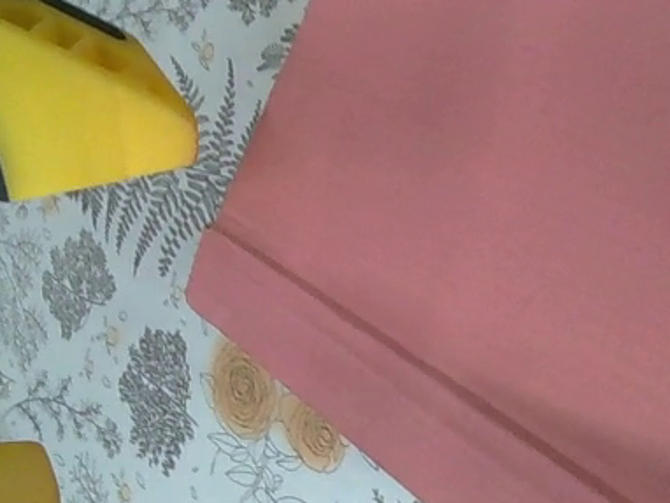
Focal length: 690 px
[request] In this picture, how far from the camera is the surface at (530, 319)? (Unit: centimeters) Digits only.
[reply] 15.0
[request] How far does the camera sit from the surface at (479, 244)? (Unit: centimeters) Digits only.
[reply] 16.1
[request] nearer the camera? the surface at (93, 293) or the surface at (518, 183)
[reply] surface at (518, 183)
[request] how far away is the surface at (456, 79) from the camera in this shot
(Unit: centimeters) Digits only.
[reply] 17.1
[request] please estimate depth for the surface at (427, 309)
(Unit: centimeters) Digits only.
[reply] 17.0
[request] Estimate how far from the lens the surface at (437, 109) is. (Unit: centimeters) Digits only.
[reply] 17.5
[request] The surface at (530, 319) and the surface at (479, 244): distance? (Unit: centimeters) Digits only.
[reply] 2.2
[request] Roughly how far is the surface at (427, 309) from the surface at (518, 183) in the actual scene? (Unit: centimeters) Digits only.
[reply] 3.9
